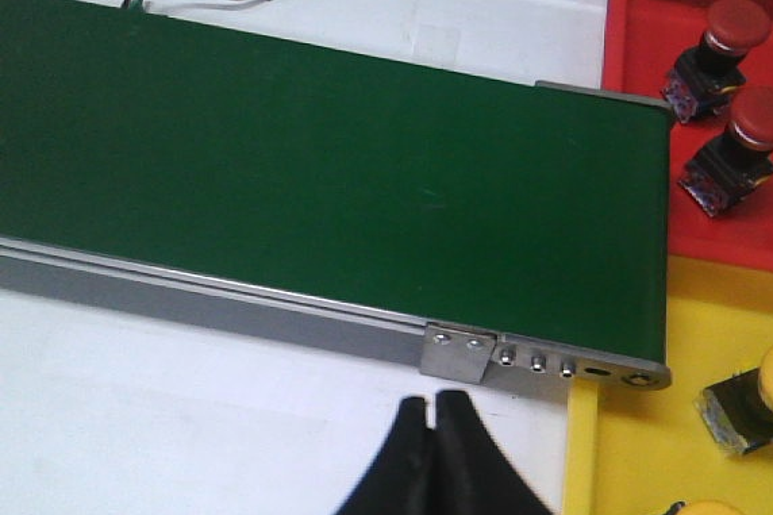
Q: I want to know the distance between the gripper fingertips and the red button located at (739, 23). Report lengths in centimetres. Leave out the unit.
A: 36.6
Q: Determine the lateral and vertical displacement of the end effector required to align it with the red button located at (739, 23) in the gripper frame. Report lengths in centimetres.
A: right by 18.0; up by 6.6
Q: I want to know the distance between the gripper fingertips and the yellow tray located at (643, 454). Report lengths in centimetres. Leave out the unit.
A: 26.1
